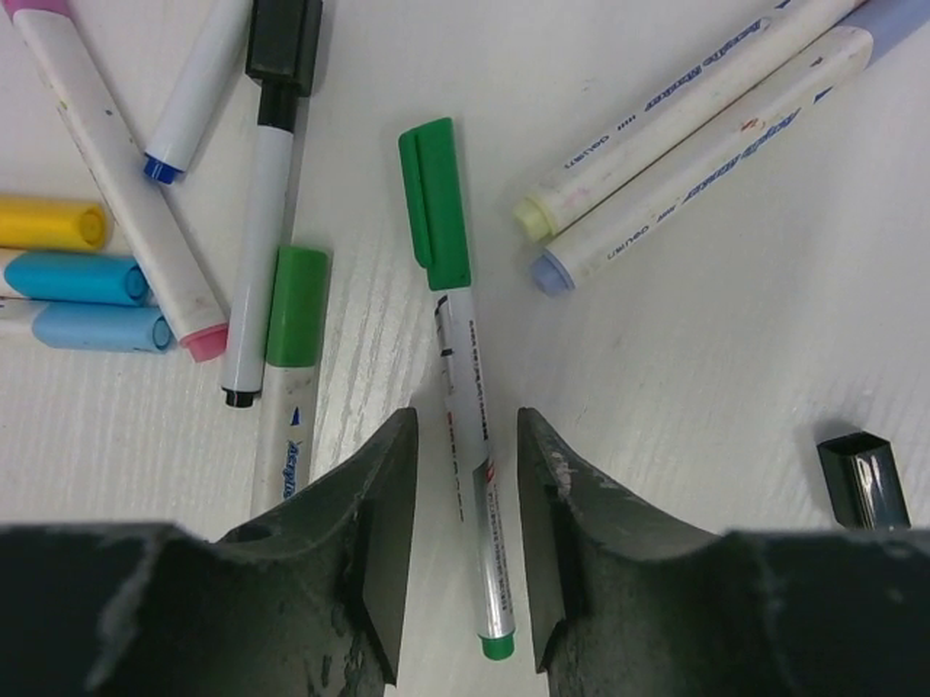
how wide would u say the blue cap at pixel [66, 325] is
That'd be about 1.2 centimetres.
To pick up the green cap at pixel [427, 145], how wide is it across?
Approximately 1.3 centimetres.
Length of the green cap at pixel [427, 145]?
It's 3.9 centimetres long.
